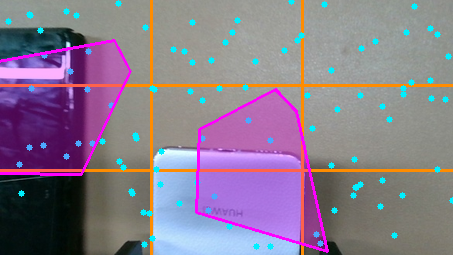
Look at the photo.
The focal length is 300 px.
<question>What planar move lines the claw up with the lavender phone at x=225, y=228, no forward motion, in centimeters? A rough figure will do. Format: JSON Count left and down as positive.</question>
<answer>{"left_cm": 0, "down_cm": -2}</answer>
